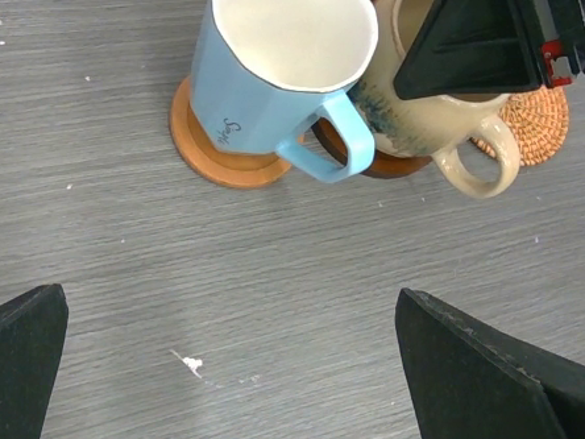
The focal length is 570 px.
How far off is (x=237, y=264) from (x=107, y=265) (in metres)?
0.079

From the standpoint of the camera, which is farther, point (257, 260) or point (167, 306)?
point (257, 260)

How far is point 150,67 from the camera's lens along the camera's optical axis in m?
0.367

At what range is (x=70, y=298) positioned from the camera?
31.3cm

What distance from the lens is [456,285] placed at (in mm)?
402

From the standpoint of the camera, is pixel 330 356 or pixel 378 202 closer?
pixel 330 356

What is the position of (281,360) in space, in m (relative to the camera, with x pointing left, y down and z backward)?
(0.007, 0.086, -0.345)

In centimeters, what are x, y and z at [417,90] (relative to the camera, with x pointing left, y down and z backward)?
(-6.4, -6.7, -30.5)

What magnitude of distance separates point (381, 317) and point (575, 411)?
0.305 m

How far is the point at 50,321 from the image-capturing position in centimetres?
13.1

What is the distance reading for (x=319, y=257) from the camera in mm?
372

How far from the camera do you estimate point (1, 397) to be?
0.104m

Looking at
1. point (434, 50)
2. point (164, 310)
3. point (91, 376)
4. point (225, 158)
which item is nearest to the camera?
point (434, 50)

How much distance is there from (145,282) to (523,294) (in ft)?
0.873

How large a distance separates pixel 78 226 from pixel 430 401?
255 millimetres

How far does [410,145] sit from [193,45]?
15.9 cm

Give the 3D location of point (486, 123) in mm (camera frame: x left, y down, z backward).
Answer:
(-110, -55, -337)

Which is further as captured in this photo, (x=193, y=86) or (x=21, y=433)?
(x=193, y=86)

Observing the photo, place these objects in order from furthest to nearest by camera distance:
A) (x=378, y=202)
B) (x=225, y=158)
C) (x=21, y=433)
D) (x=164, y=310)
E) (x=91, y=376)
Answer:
(x=378, y=202), (x=225, y=158), (x=164, y=310), (x=91, y=376), (x=21, y=433)

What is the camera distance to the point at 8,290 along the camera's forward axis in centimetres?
30.2

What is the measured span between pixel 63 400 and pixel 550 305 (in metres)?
0.335

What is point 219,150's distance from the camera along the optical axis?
35.2 cm

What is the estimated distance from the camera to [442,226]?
1.346 ft
